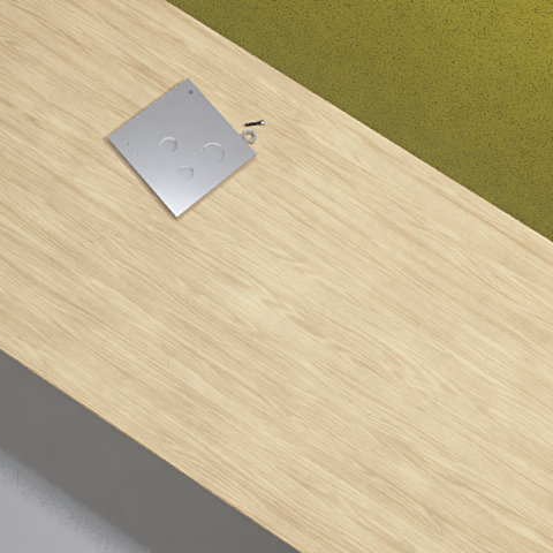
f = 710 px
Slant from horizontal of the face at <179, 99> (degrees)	0
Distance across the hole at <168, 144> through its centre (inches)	1
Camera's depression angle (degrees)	75
